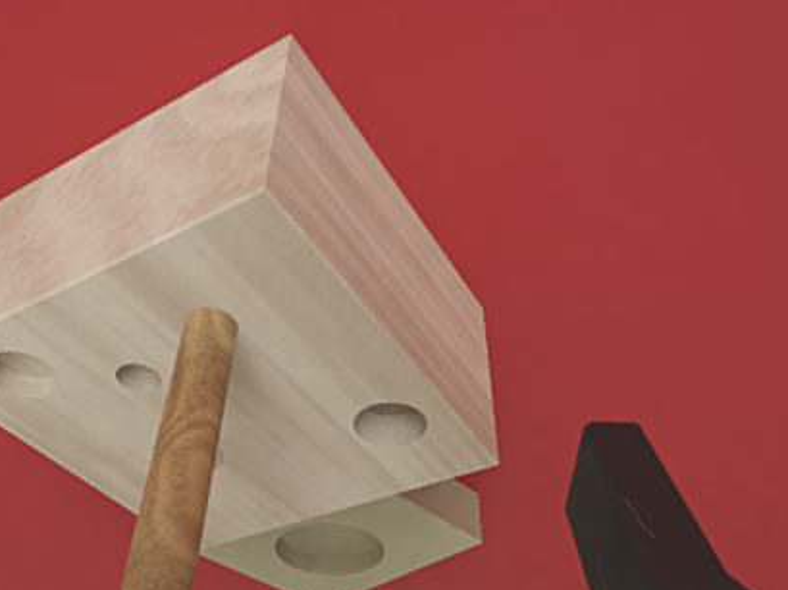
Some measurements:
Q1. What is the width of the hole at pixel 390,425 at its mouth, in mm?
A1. 14 millimeters

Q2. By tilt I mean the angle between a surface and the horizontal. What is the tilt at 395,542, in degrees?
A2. 1°

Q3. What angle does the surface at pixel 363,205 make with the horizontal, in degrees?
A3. 90°

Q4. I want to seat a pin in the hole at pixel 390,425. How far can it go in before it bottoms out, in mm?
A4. 7 millimeters

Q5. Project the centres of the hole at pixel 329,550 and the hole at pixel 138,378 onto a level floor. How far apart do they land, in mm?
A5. 115 millimeters

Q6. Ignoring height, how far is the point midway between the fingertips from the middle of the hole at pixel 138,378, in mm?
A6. 41 millimeters

